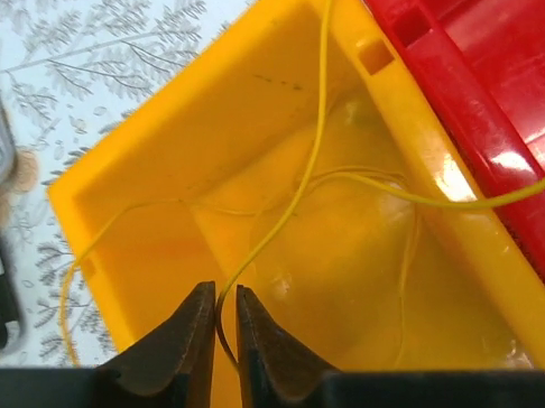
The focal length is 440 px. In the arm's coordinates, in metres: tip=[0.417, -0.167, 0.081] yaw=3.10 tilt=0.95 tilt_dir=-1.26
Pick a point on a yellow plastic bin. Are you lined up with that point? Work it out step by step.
Yellow plastic bin: pixel (221, 140)
Where the gripper would land if lowered straight down: (281, 281)
Offset right in the image ≈ -0.010 m
Offset up in the image ≈ 0.058 m
Image right, in the arm's axes = (cos(yaw), sin(yaw)) = (cos(3.10), sin(3.10)) = (-0.999, 0.042)
Image up, in the arm's axes = (-sin(yaw), cos(yaw)) = (-0.042, -0.999)
Move = offset right · image right + offset up · image up = -0.010 · (-0.999, 0.042) + 0.058 · (-0.042, -0.999) = (0.008, -0.058) m
New position = tip + move = (0.417, -0.167) + (0.008, -0.058) = (0.425, -0.225) m
Distance to move = √(0.008² + (-0.058)²) = 0.059 m
Lined up (within 0.02 m)? 0.059 ≥ 0.02, so no
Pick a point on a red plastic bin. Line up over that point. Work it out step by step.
Red plastic bin: pixel (498, 43)
Where the gripper would land if lowered straight down: (281, 281)
Offset right in the image ≈ 0.084 m
Offset up in the image ≈ 0.091 m
Image right, in the arm's axes = (cos(yaw), sin(yaw)) = (cos(3.10), sin(3.10)) = (-0.999, 0.042)
Image up, in the arm's axes = (-sin(yaw), cos(yaw)) = (-0.042, -0.999)
Move = offset right · image right + offset up · image up = 0.084 · (-0.999, 0.042) + 0.091 · (-0.042, -0.999) = (-0.088, -0.087) m
New position = tip + move = (0.417, -0.167) + (-0.088, -0.087) = (0.329, -0.254) m
Distance to move = √((-0.088)² + (-0.087)²) = 0.124 m
Lined up before the move (within 0.02 m)? 0.124 ≥ 0.02, so no
